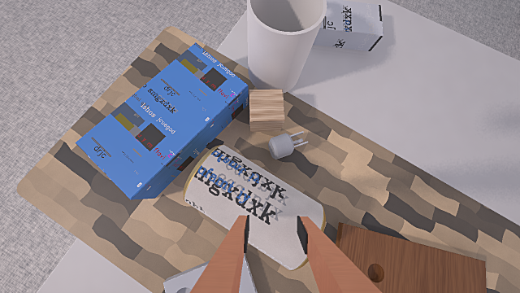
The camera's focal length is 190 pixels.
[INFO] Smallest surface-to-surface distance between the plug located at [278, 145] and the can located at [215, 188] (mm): 21 millimeters
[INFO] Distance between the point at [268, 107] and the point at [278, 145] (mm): 43 millimeters
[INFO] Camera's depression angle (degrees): 76 degrees
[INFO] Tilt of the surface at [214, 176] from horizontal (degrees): 4 degrees
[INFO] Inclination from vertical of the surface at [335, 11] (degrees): 90 degrees
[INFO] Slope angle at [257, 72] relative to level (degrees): 90 degrees
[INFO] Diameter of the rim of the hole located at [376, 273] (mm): 18 millimeters
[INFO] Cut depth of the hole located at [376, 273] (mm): 9 millimeters
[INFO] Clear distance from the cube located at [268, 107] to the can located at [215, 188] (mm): 36 millimeters
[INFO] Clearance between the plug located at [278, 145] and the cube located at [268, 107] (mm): 11 millimeters
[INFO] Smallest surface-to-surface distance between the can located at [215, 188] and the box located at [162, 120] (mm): 21 millimeters
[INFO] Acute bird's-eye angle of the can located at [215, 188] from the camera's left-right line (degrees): 31 degrees
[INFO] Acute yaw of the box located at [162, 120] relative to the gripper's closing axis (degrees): 50 degrees
